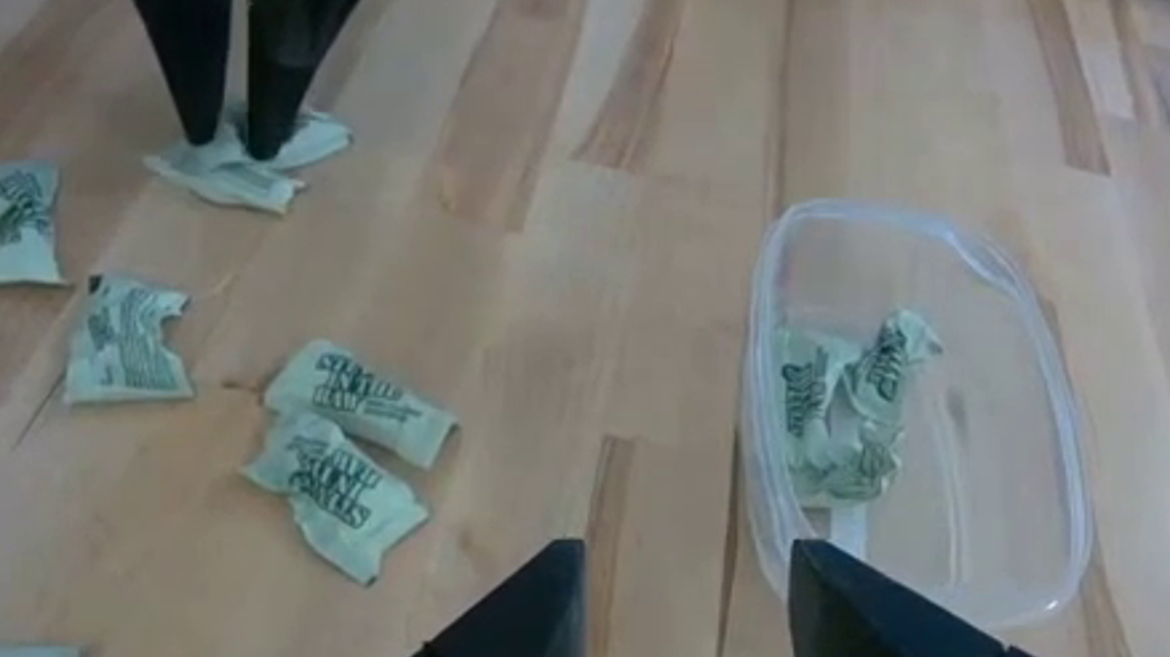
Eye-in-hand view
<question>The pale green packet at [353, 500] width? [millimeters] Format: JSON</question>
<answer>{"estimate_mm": 27}</answer>
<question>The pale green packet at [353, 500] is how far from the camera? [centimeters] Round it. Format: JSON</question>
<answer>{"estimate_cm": 25}</answer>
